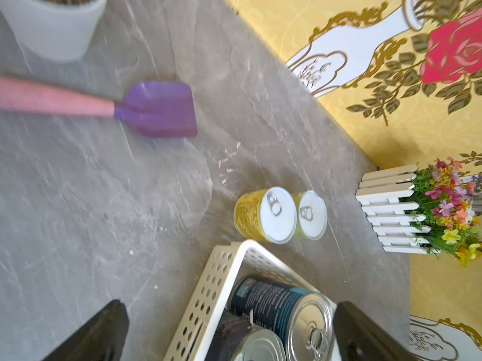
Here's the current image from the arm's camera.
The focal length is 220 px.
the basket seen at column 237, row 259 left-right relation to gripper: right
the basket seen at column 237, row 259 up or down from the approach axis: down
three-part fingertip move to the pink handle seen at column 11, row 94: left by 0.186 m; up by 0.072 m; forward by 0.140 m
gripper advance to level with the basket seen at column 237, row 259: 0.118 m
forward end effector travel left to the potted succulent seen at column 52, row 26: 0.158 m
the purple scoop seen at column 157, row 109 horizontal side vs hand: left
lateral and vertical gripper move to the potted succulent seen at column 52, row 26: left by 0.146 m; up by 0.120 m
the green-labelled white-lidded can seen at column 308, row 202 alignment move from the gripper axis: right by 0.134 m; down by 0.091 m
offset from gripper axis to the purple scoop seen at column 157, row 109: left by 0.090 m; up by 0.048 m
